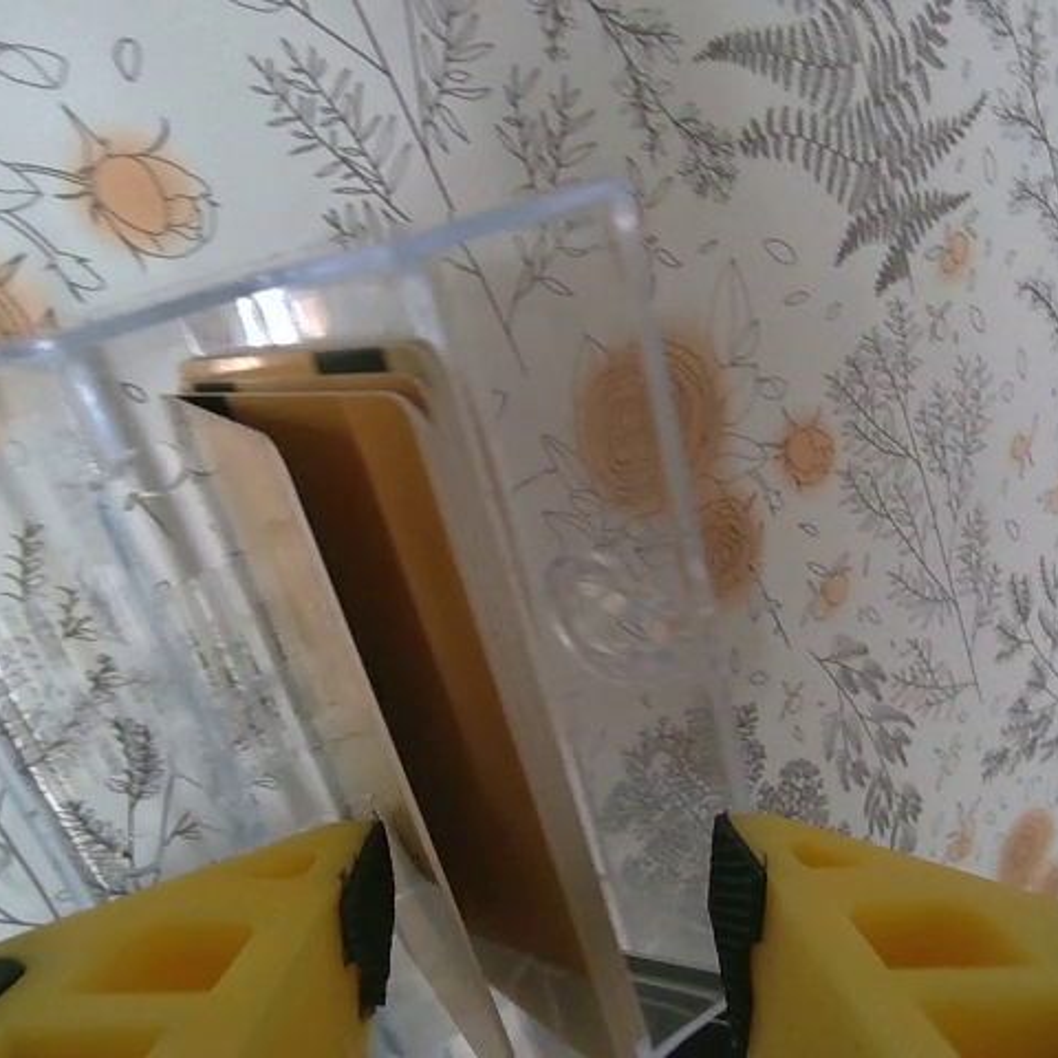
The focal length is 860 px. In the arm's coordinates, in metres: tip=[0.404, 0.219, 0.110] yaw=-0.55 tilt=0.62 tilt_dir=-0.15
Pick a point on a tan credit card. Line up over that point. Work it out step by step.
Tan credit card: pixel (428, 662)
Going straight down, the gripper lands at: (555, 856)
Error right in the picture ≈ -0.012 m
Error up in the picture ≈ 0.024 m
Picture right, in the arm's axes = (cos(yaw), sin(yaw)) = (cos(-0.55), sin(-0.55)) = (0.853, -0.523)
Picture up, in the arm's axes = (-sin(yaw), cos(yaw)) = (0.523, 0.853)
Move = error right × picture right + error up × picture up = -0.012 × (0.853, -0.523) + 0.024 × (0.523, 0.853) = (0.002, 0.027) m
Goal = tip + move = (0.404, 0.219) + (0.002, 0.027) = (0.406, 0.246) m
Length of the move = √(0.002² + 0.027²) = 0.027 m
Lined up before moving (within 0.02 m)? 0.027 ≥ 0.02, so no
